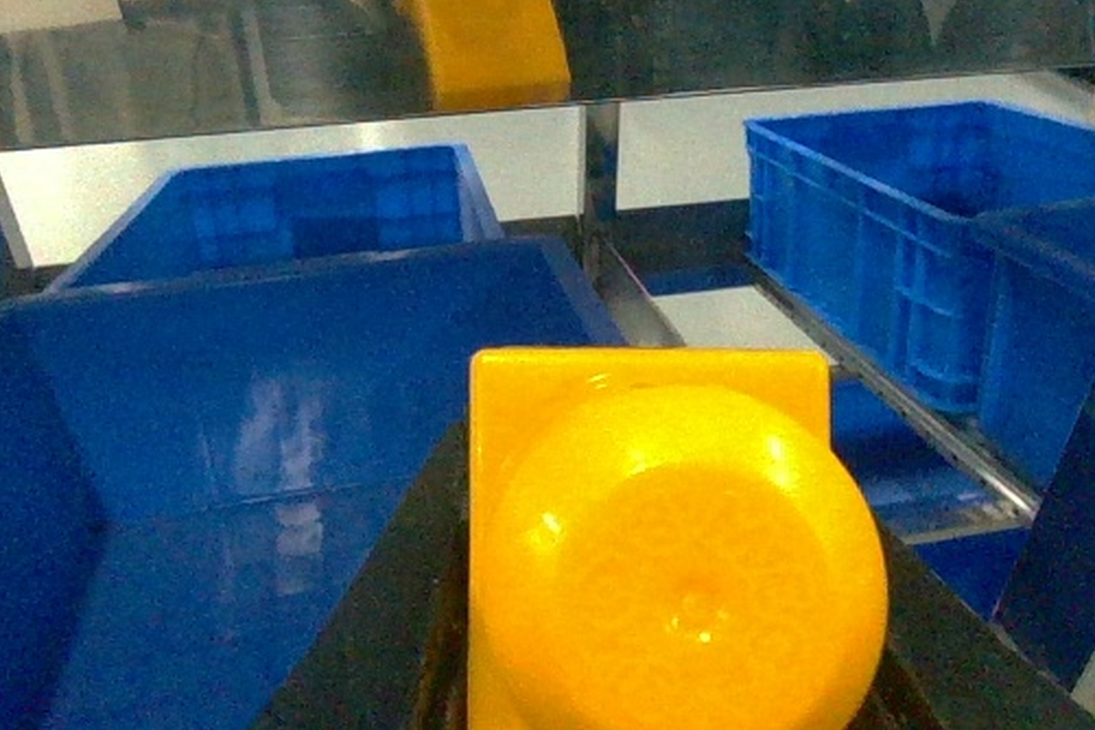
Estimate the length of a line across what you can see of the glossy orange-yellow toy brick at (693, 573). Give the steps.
Real span ≈ 3.0 cm
Edges: (471, 573), (886, 573)
Apparent span = 886 - 471 = 415 px
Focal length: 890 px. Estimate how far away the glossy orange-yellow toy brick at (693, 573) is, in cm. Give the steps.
Distance from the camera = focal length · real span / apparent span = 890 · 3.0 / 415 = 6.4 cm
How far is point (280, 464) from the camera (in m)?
0.603
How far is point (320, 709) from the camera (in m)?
0.060
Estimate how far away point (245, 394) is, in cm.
58.1
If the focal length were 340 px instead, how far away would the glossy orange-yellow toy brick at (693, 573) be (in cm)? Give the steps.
Distance from the camera = focal length · real span / apparent span = 340 · 3.0 / 415 = 2.5 cm
